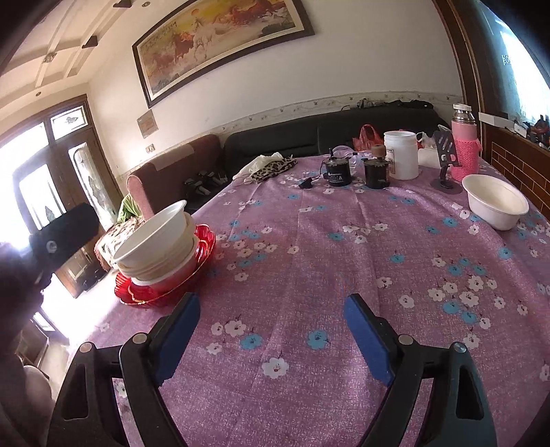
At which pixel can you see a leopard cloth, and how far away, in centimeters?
[271, 169], 65.8 centimeters

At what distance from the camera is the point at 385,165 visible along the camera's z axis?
38.6cm

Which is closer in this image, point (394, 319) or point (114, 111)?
point (394, 319)

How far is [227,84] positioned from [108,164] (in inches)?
93.48

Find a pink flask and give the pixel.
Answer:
(464, 141)

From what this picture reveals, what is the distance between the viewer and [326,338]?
7.51 inches

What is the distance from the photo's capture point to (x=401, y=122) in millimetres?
1113

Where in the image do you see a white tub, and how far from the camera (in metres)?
[400,155], 0.387 metres

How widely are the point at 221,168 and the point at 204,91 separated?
851mm

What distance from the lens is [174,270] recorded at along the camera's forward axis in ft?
0.89

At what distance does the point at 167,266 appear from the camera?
0.26m

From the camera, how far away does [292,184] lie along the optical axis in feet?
1.83

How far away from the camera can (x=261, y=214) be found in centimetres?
44.7

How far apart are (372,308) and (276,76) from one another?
1881 millimetres

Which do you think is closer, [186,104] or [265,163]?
[265,163]

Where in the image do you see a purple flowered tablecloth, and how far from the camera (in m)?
(309, 241), 0.333 m

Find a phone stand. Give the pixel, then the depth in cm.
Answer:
[445,162], 31.7 cm

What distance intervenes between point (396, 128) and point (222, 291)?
151.8 cm

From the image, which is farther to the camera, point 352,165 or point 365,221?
point 352,165

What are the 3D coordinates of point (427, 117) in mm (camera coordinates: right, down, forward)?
(1113, -858, 1010)

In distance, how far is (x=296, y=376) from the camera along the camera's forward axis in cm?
16.5

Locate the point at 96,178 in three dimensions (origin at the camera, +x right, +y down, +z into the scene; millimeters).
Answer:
(-2656, -893, 2297)
